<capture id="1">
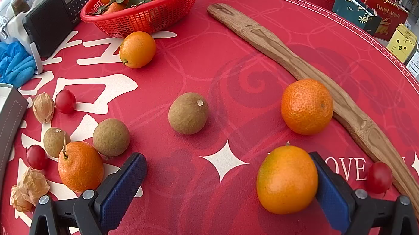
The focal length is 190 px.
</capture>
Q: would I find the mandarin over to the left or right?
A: left
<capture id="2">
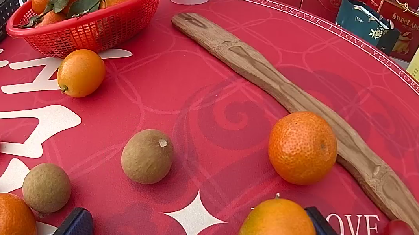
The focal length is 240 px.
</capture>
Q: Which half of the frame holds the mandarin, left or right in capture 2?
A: left
